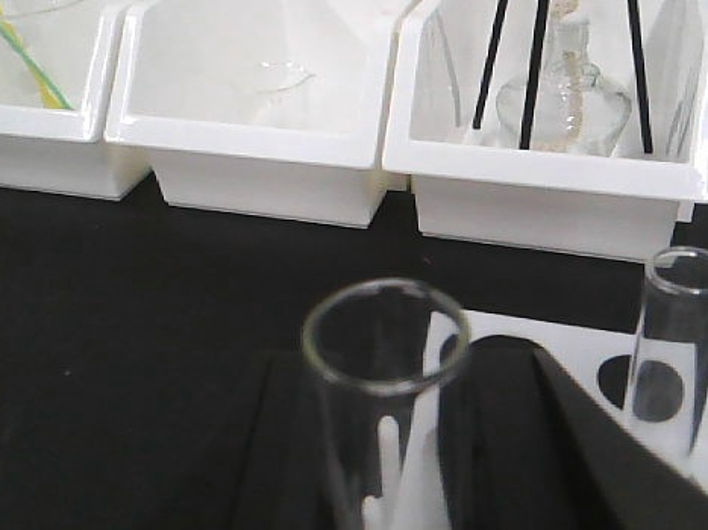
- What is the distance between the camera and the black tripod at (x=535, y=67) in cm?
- Judging by eye, the black tripod at (x=535, y=67) is 38.1 cm from the camera.
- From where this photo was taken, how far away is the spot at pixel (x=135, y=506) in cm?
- The estimated depth of the spot at pixel (x=135, y=506) from the camera is 28.6 cm.
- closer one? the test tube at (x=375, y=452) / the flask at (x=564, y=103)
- Out of the test tube at (x=375, y=452) and the flask at (x=564, y=103), closest to the camera is the test tube.
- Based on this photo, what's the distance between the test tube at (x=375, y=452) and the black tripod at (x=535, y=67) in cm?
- The Euclidean distance from the test tube at (x=375, y=452) to the black tripod at (x=535, y=67) measures 33.1 cm.
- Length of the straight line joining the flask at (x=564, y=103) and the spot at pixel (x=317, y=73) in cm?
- The distance separating the flask at (x=564, y=103) and the spot at pixel (x=317, y=73) is roughly 24.2 cm.
